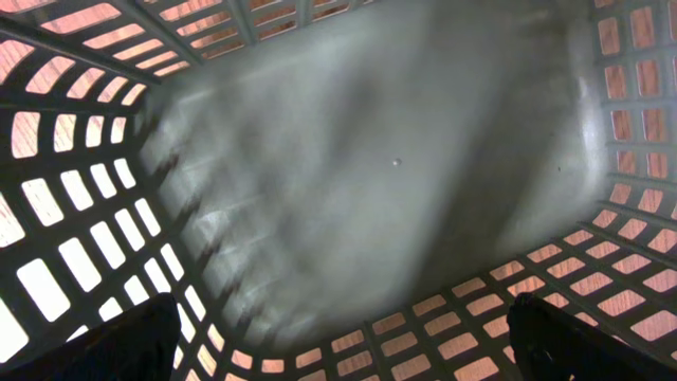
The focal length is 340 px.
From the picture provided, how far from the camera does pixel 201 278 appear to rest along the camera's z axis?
26.4 cm

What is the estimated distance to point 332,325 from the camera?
0.963 feet

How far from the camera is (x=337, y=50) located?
0.819 feet

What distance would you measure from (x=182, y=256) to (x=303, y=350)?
126 mm

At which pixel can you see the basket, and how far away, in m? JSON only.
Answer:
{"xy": [63, 264], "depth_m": 0.150}

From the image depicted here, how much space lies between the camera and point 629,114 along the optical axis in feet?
0.87

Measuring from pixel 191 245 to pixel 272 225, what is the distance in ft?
0.20

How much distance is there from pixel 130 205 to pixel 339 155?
0.477ft

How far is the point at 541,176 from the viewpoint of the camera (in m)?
0.30

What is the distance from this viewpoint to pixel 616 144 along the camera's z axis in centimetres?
28.5

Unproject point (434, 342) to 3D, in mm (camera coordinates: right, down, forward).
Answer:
(68, 110, 250)

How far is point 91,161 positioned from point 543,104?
12.87 inches

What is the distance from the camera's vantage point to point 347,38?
249 millimetres

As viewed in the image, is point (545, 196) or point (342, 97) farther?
point (545, 196)

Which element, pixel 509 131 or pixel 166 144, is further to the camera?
pixel 509 131

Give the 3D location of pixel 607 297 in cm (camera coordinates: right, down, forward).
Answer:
(18.4, 7.4, 23.5)

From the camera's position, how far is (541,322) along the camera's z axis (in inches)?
3.05
